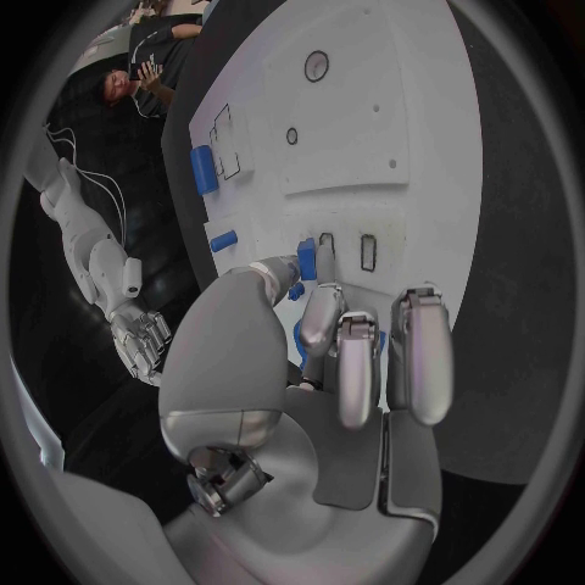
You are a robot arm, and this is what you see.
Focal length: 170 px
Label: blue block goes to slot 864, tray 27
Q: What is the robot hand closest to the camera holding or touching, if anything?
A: It seems to be gripping a small blue block between its thumb and a finger.
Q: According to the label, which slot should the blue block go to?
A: Slot 864
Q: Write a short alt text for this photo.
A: Robot hand with blue pieces over a white board
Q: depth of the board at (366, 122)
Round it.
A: 8cm
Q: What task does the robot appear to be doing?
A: Fitting blue pieces into matching slots
